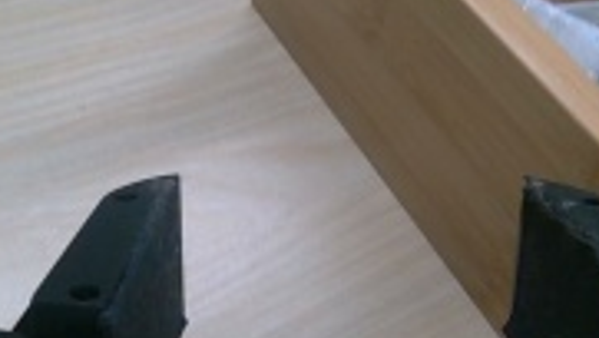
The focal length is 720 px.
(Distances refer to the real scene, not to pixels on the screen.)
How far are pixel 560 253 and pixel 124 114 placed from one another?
0.17 meters

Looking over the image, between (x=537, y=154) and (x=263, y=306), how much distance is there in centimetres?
8.4

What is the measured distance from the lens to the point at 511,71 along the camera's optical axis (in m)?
0.17

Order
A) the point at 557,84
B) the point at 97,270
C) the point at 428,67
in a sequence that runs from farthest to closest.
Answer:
the point at 428,67 → the point at 557,84 → the point at 97,270

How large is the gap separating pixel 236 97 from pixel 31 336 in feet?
0.59

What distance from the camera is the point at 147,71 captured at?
9.73 inches

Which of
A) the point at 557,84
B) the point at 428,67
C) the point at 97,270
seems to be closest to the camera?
the point at 97,270

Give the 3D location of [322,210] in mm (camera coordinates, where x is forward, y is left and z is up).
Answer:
(223, -7, -13)

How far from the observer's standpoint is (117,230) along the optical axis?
87 millimetres

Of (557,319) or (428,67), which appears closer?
(557,319)

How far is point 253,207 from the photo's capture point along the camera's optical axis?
0.22 meters

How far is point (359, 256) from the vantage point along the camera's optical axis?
0.21 meters

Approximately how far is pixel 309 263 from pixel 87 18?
0.12 metres

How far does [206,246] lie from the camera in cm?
20.9

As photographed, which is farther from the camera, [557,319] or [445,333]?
[445,333]

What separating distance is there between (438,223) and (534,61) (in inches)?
2.55

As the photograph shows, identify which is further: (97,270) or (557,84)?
(557,84)

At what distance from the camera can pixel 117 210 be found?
0.304ft

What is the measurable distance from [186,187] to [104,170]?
0.03 m

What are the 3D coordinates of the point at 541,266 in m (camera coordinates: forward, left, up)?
(0.096, -0.032, -0.013)

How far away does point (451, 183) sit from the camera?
20.3cm

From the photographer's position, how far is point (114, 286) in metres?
0.07

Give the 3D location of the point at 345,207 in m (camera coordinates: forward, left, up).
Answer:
(0.225, -0.014, -0.012)
